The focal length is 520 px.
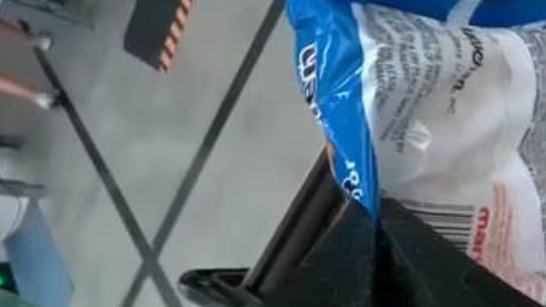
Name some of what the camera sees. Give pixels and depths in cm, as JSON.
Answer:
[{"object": "blue packet", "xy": [493, 108], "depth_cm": 11.7}]

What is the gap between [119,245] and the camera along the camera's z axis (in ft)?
7.000

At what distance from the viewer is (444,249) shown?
0.079 metres

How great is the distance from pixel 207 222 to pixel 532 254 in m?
1.651

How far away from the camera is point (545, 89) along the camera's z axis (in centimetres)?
12.3

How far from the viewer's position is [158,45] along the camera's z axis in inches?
86.96

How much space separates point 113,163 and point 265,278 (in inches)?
82.26

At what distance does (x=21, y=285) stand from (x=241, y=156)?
174.3cm

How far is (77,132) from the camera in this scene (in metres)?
2.640

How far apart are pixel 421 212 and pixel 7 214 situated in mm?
3312

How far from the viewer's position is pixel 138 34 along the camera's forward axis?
2.349 meters

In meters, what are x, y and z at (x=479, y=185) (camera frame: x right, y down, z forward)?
(0.049, 0.008, 0.119)

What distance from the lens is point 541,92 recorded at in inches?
4.83

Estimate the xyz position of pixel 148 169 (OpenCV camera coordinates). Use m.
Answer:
(-0.477, 0.059, 2.078)

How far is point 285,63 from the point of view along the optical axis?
1606 mm

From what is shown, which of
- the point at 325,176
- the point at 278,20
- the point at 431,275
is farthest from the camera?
the point at 278,20

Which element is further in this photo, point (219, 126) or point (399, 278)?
point (219, 126)

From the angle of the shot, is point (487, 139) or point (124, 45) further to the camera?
point (124, 45)
